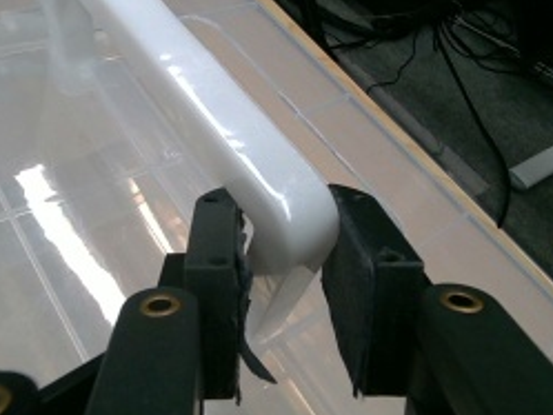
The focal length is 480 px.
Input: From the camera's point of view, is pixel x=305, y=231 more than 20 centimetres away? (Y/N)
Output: N.
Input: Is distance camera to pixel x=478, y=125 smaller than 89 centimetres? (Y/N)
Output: N.
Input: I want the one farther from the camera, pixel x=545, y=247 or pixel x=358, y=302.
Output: Pixel x=545, y=247.
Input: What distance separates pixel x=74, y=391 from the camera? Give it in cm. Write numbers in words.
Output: Six centimetres.
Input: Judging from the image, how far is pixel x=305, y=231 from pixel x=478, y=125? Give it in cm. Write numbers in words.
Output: One hundred forty-nine centimetres.
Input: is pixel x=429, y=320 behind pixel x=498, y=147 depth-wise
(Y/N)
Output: N.
